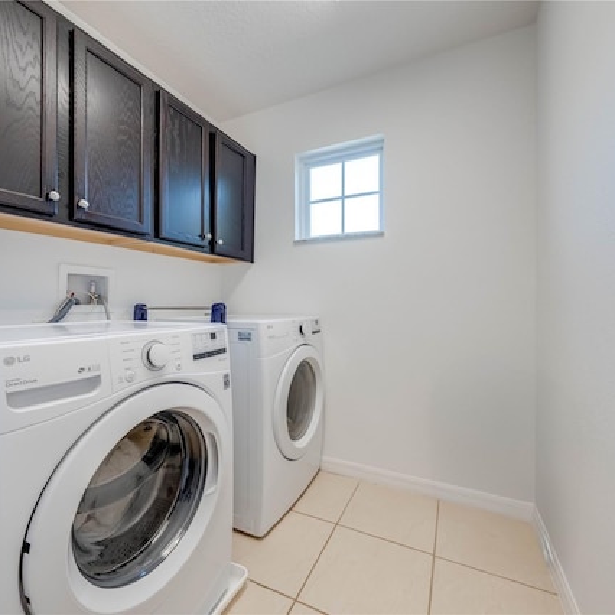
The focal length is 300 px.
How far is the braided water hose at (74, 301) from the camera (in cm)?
134.5
